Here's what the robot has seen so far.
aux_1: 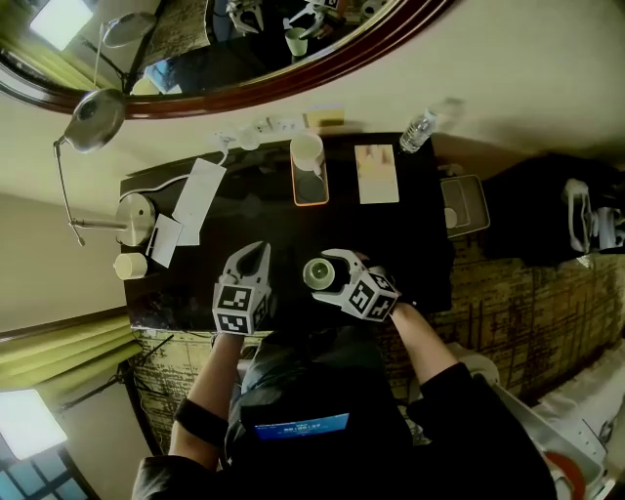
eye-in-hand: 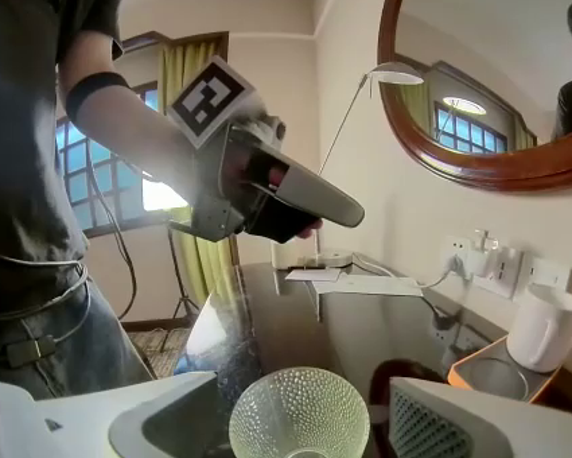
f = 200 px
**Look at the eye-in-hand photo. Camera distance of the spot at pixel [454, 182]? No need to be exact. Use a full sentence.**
The spot at pixel [454, 182] lies at roughly 0.36 m from the camera.

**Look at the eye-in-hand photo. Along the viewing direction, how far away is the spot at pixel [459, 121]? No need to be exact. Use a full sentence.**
The distance between the camera and the spot at pixel [459, 121] comes out to 0.34 m.

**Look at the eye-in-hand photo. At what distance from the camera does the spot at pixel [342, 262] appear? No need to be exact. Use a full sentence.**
The estimated depth of the spot at pixel [342, 262] from the camera is 0.65 m.

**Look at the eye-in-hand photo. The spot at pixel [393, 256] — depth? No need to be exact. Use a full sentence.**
The spot at pixel [393, 256] sits 0.61 m from the camera.

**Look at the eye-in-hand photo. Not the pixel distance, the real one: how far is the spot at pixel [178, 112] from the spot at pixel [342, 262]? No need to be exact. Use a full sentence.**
The estimated distance from the spot at pixel [342, 262] to the spot at pixel [178, 112] is 0.60 m.

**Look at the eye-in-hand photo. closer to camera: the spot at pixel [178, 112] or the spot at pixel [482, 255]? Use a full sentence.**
In the comparison between the spot at pixel [178, 112] and the spot at pixel [482, 255], the closer to the camera is the spot at pixel [178, 112].

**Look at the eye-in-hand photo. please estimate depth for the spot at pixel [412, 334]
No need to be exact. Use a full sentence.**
From where the picture was taken, the spot at pixel [412, 334] is about 0.26 m away.

